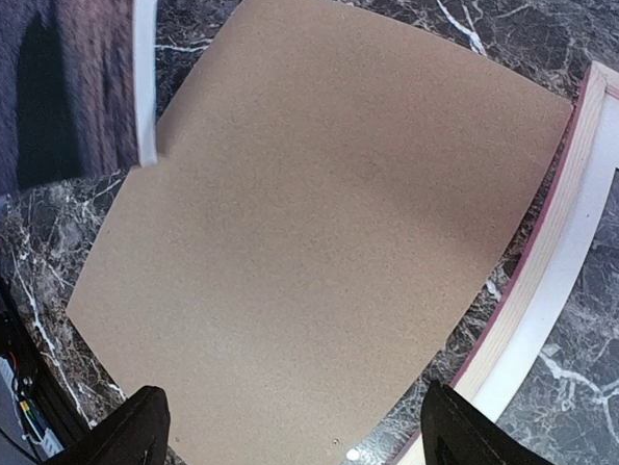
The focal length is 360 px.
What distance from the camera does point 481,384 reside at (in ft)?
0.598

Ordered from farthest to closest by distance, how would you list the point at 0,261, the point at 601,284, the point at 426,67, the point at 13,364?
the point at 0,261 → the point at 13,364 → the point at 426,67 → the point at 601,284

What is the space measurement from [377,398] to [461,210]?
0.133 meters

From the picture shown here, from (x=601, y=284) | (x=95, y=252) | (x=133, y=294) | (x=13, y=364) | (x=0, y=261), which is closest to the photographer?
(x=601, y=284)

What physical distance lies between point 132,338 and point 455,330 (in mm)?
266

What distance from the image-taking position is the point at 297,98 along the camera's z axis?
0.854ft

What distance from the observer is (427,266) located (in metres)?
0.216

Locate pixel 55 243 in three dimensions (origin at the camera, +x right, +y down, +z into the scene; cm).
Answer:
(-30.0, 1.5, 34.9)

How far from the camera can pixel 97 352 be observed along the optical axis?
0.300 m

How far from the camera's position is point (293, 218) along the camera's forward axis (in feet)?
0.818

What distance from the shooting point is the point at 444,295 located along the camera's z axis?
210mm

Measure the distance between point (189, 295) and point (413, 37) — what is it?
266 mm

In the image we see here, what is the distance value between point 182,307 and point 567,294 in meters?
0.279

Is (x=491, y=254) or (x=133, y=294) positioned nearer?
(x=491, y=254)

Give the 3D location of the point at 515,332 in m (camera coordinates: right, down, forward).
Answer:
(0.121, 0.058, 0.180)

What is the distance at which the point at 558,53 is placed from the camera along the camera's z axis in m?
0.201

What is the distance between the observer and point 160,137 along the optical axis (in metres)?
0.302

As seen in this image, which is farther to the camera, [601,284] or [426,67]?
[426,67]

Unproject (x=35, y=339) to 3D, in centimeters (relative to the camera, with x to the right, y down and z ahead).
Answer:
(-34.8, 14.0, 34.8)

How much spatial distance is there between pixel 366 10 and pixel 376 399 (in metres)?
0.292

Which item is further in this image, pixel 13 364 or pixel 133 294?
pixel 13 364

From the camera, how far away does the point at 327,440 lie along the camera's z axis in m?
0.220

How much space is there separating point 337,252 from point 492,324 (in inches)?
4.34
